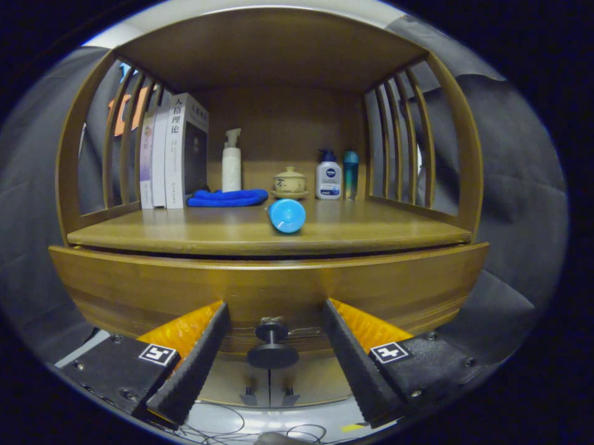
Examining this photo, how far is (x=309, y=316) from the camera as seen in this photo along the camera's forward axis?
145 millimetres

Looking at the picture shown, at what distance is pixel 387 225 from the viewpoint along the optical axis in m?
0.22

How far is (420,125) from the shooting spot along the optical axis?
267 mm

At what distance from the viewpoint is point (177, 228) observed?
0.588ft

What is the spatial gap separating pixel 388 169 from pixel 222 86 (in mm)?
484

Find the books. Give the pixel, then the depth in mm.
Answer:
[177, 151], 284 mm

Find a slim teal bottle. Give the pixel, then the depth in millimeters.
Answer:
[350,174], 479 millimeters

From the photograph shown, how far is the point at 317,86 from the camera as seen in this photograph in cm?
41.2

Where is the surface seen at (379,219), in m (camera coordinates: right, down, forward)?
(0.112, -0.006, 0.253)

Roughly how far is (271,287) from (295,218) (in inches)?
2.79

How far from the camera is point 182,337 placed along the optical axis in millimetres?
77

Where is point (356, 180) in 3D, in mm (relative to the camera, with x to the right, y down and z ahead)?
(153, -122, 486)

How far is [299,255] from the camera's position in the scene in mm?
154

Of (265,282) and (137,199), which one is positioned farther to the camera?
(137,199)

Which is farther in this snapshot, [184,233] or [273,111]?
[273,111]

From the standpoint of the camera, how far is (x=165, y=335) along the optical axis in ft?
0.24

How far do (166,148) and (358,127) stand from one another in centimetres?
46.6

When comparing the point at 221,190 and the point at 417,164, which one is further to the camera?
the point at 221,190

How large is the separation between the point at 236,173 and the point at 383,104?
1.303 ft
